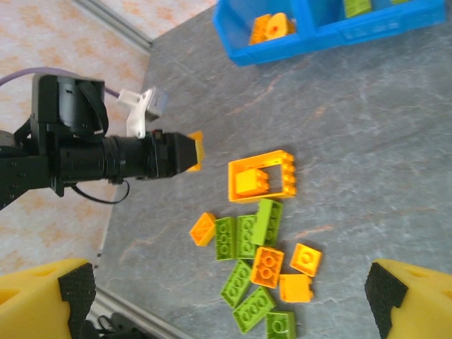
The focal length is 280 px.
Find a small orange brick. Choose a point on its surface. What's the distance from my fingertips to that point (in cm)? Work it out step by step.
Where the fingertips would meet: pixel (229, 271), depth ≈ 9.3 cm
Small orange brick: pixel (203, 231), depth ≈ 46.6 cm
Ahead = object depth − fingertip depth = 46.6 − 9.3 = 37.3 cm
Right of the fingertips ≈ -4.4 cm
Down from the fingertips ≈ 7.3 cm
Total distance = √(ahead² + right² + down²) = √(37.3² + (-4.4)² + 7.3²) = 38.3 cm
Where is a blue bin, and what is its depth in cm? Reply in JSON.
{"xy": [323, 28], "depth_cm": 37.3}
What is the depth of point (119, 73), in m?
0.834
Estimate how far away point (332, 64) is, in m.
0.415
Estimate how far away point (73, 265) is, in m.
0.083
